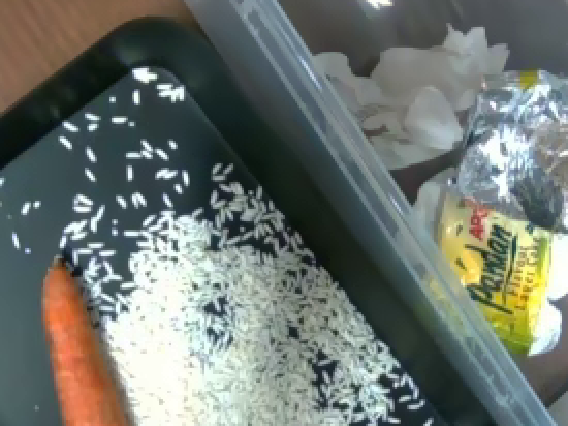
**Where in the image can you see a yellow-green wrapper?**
column 505, row 263

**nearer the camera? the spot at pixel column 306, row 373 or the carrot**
The carrot.

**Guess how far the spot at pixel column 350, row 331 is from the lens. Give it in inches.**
12.7 inches.

